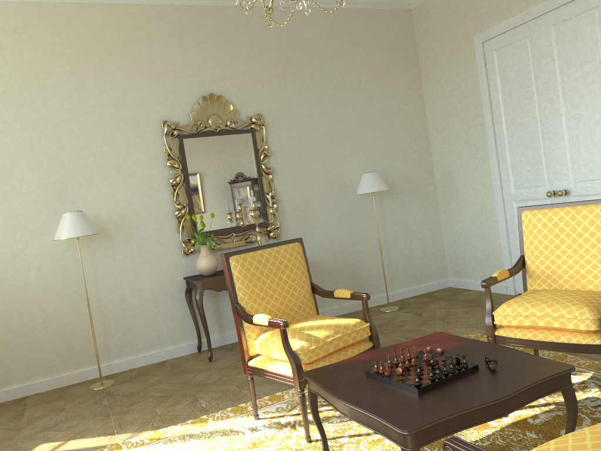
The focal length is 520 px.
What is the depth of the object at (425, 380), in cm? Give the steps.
Edge pixels: (365, 373), (478, 365)
Physical span ≈ 51.4 cm
Span in the image = √((478 - 365)² + (373 - 365)²) = 113 px
Depth = focal length · physical span / span in the image = 520 · 51.4 / 113 = 236.5 cm
